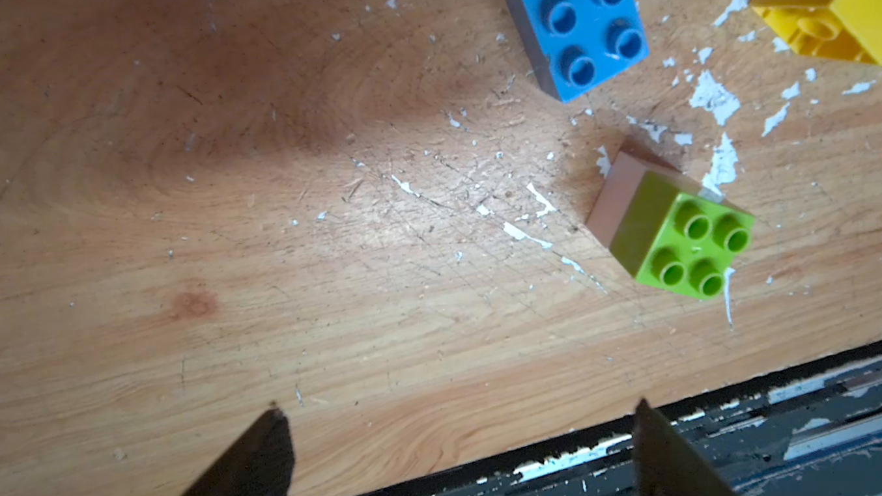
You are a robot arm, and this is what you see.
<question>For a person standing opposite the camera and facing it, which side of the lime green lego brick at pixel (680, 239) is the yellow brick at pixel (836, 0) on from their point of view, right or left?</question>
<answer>Left</answer>
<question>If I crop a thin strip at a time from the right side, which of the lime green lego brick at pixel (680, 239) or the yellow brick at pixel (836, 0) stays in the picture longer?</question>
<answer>The lime green lego brick</answer>
